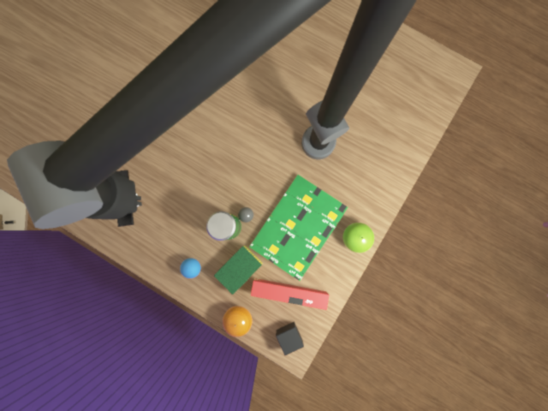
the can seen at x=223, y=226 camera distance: 0.72 meters.
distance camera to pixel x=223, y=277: 0.79 meters.
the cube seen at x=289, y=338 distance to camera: 0.76 meters.
